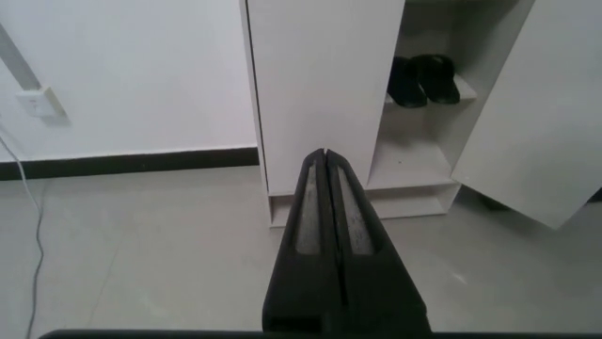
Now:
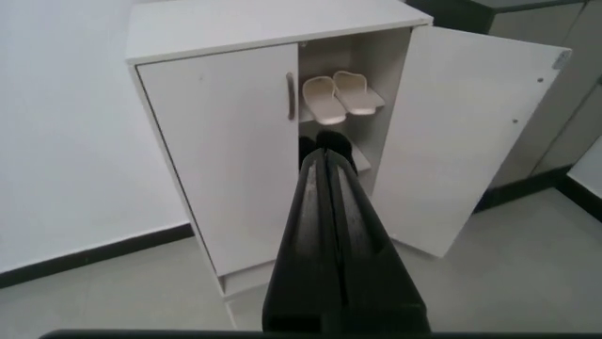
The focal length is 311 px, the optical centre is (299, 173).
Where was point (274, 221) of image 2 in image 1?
[348, 131]
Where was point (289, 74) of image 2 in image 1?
out of view
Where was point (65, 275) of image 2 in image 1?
[119, 178]
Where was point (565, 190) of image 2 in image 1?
out of view
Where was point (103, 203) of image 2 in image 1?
[166, 102]
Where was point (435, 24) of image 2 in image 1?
out of view
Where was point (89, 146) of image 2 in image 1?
[162, 24]
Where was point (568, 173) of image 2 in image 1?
out of view
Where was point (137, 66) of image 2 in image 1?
out of view
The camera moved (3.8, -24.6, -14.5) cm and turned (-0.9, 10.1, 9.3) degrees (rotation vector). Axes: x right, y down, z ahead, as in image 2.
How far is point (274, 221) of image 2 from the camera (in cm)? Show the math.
Match in image 1: (348, 131)
Lens distortion: small
Corrected for the turn = (348, 131) rotated by (0.9, -10.1, -9.3) degrees = (285, 124)
Shift in y = 124 − 221 = -97 px
Pixels from centre = 124 − 173 = -49 px
Depth = (focal length × move down − pixels from centre × move ahead) / shift = (311 × (-24.6) − (-49) × (-14.5)) / (-97) = (-7650.6 − 710.5) / (-97) = -8361.1 / (-97) = 86.2 cm
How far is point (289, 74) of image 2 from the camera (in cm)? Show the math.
Match in image 1: out of view, so can't triangulate
Depth by eye ≈ 55.9 cm
